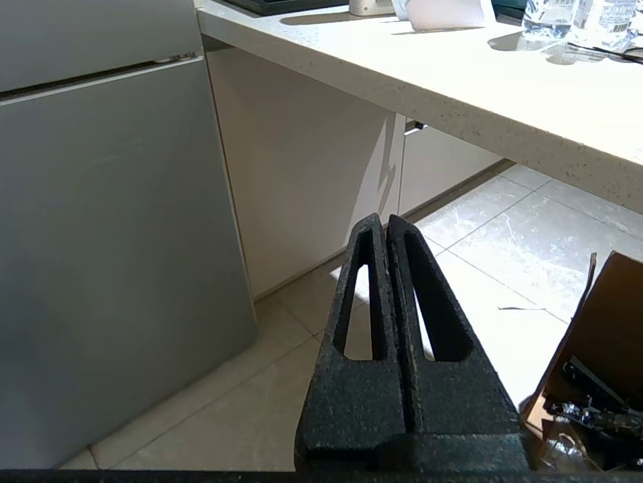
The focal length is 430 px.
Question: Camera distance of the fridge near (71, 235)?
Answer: approximately 0.755 metres

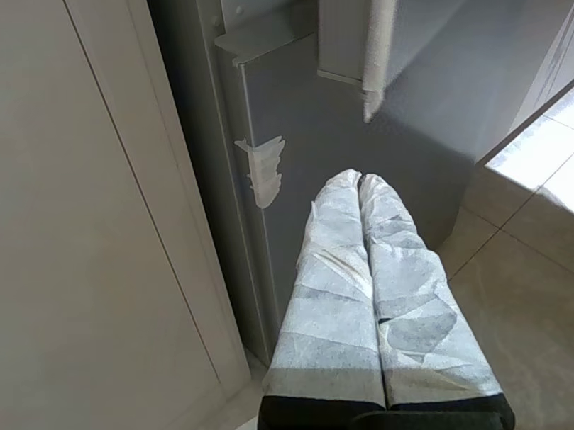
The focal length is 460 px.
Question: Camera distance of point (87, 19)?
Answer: approximately 0.365 metres

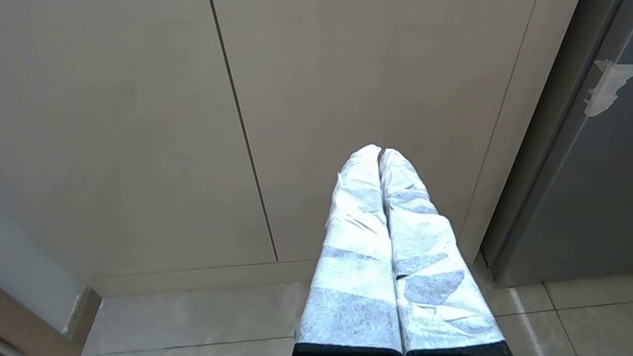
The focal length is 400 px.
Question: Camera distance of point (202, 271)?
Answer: approximately 1.028 metres

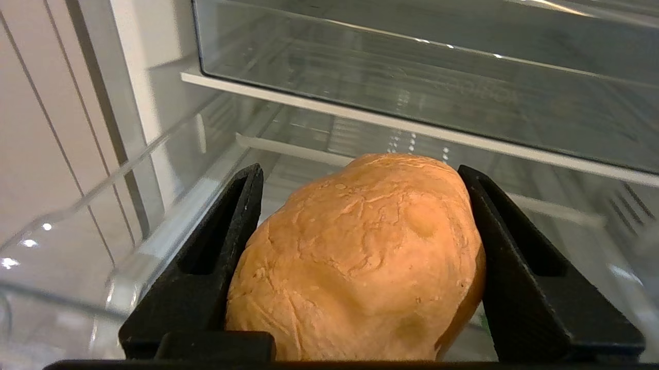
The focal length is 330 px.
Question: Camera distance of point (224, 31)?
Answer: approximately 0.326 metres

